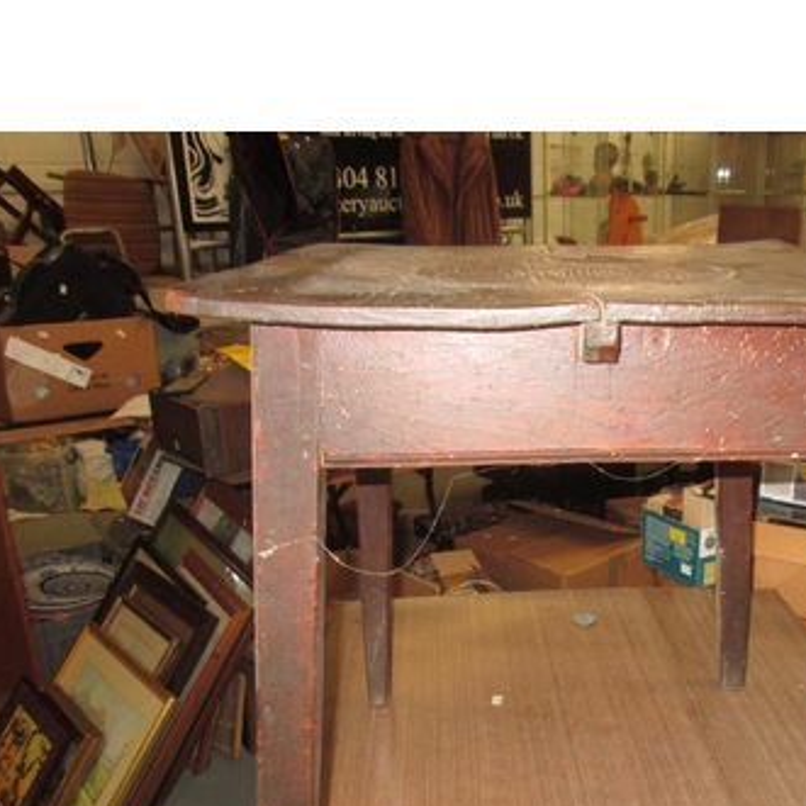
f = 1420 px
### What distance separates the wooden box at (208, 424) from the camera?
About 2.68 metres

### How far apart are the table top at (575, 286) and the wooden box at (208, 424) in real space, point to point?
About 1.59 metres

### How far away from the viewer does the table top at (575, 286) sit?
About 1.26 metres

